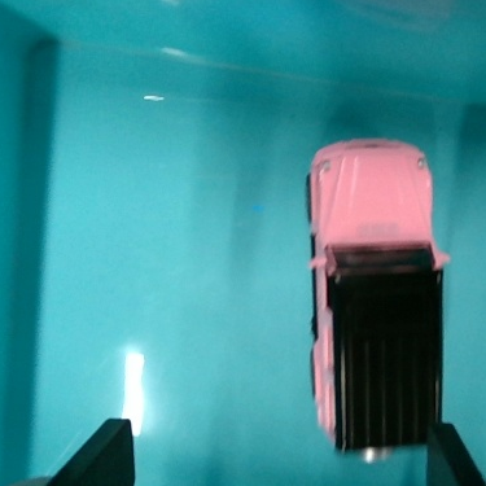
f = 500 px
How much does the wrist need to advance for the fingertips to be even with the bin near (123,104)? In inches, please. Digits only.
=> 2.7
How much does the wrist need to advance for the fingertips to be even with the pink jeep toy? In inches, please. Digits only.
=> 1.2
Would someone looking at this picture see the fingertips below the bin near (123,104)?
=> yes
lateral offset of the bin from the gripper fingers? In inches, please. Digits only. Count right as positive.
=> -2.9
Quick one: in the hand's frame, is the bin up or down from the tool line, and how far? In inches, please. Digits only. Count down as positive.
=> -4.6
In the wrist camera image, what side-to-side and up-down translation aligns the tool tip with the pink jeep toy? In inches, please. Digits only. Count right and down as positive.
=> (1.3, -2.0)
